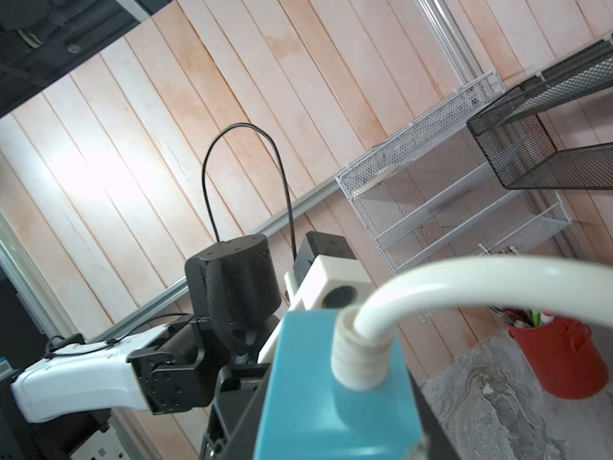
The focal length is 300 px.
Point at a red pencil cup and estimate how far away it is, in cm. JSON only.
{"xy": [561, 354], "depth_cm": 41.5}
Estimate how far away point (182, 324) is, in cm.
27.9
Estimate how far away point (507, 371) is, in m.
0.517
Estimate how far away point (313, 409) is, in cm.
5.7
